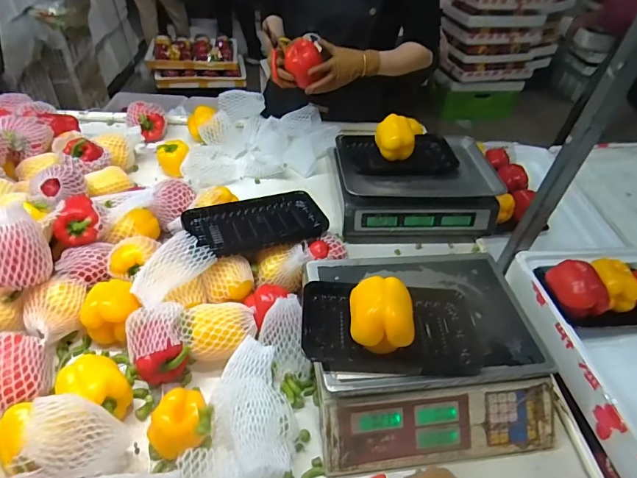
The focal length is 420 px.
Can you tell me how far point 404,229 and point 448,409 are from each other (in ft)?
1.261

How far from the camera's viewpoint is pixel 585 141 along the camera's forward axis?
0.626 meters

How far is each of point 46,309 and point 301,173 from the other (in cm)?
61.7

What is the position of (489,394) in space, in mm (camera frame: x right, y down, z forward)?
(237, 215, 580)

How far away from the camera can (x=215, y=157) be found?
3.490 ft

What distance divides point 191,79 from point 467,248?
220.4 cm

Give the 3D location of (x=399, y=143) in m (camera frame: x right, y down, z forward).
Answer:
(0.169, -0.200, 0.873)

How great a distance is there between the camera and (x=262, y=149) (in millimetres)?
1090

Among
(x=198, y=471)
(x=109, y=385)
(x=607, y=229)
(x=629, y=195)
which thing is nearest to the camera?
(x=198, y=471)

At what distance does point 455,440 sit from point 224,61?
2.544m

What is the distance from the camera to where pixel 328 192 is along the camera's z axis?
3.329 feet

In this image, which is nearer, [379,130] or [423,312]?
[423,312]

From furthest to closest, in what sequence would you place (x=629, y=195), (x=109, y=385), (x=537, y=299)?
(x=629, y=195)
(x=537, y=299)
(x=109, y=385)

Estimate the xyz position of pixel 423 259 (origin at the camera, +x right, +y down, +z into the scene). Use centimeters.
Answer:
(17.9, 3.6, 71.5)

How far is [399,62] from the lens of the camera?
1024mm

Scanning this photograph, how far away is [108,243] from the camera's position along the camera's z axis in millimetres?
735

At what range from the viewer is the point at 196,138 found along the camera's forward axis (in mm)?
1061

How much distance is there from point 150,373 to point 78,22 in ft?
6.456

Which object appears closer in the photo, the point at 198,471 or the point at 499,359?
the point at 198,471

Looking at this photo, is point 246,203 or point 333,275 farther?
point 246,203

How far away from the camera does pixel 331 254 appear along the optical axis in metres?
0.732

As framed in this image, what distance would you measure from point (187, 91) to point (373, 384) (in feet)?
8.036

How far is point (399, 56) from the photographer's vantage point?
3.336 ft
